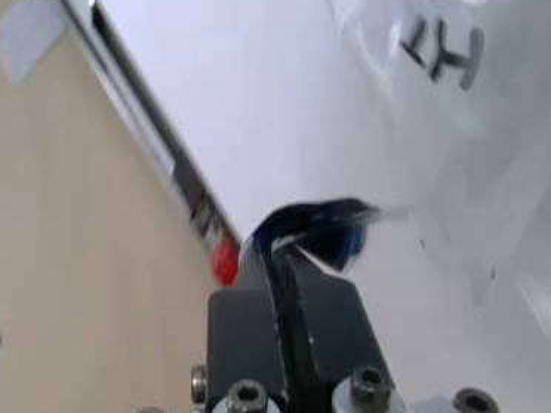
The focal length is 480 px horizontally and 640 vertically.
When you look at this photo, can you tell me which of the two, the surface at <14, 157> or the garbage bag @ <522, 86>, is positioned farther away from the camera that took it? Of the two, the surface at <14, 157> and the garbage bag @ <522, 86>, the farther is the surface at <14, 157>.
Need to know if the surface at <533, 31> is further from the camera than the surface at <405, 129>. Answer yes or no. No
Guess how far the surface at <14, 42> is from the lens. Report lengths in meters. The scene depth at the surface at <14, 42> is 2.03 metres.
How far from the camera would you say the surface at <34, 253> is (meters)? Relative to the camera, the surface at <34, 253> sits at a depth of 1.93 metres.
The surface at <28, 45>: less than 4 metres from camera? Answer yes or no. Yes
What's the depth to the surface at <49, 110> (meters)? By my estimate, the surface at <49, 110> is 2.05 metres from the camera.
Measure the straight-line distance from the surface at <14, 42> to the garbage bag @ <522, 86>. Report lengths in meters. Measured in 3D, the distance from the surface at <14, 42> to the garbage bag @ <522, 86> is 2.20 metres.
Determine the distance from the surface at <34, 253> to the surface at <49, 110>. Report lengths in meters. The distance from the surface at <34, 253> to the surface at <49, 110> is 0.48 metres.
